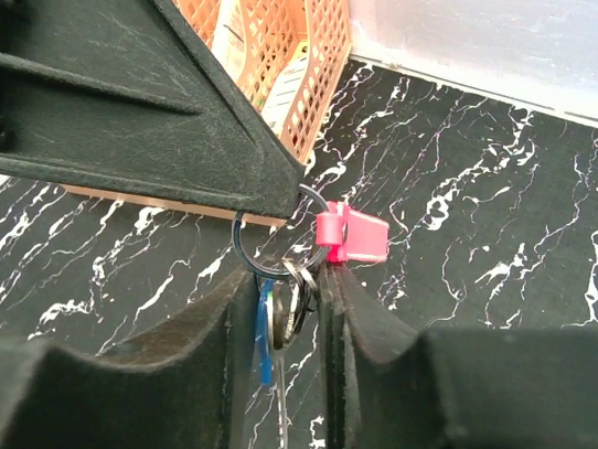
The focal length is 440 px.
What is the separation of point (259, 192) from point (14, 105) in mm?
60

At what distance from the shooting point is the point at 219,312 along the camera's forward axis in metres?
0.09

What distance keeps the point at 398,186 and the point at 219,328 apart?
0.42m

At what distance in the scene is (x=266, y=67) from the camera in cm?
57.2

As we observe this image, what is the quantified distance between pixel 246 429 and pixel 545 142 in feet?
1.42

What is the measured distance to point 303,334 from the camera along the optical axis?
16.61 inches

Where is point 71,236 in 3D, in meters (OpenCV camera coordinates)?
(-0.289, 0.015, 0.557)

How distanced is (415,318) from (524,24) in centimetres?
34.3

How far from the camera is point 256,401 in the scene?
40.0cm

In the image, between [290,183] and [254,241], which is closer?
[290,183]

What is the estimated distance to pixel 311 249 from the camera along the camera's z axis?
1.537 ft

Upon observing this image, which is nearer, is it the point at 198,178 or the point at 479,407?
the point at 479,407

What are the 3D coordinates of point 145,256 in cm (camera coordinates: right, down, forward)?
(-18.0, 3.7, 51.4)

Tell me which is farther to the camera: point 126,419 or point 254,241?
point 254,241

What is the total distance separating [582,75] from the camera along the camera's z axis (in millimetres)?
466

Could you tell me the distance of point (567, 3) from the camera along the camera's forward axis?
1.387 feet

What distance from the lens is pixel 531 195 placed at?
1.454ft

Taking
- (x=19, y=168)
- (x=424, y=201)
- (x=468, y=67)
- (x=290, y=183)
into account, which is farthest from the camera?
(x=468, y=67)

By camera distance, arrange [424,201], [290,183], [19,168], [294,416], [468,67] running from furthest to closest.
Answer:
[468,67] > [424,201] > [294,416] > [290,183] > [19,168]

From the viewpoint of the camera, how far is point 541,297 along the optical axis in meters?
0.39

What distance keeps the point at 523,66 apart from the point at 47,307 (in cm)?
62.3

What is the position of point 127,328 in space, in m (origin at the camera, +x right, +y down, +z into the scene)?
(-0.184, 0.111, 0.470)
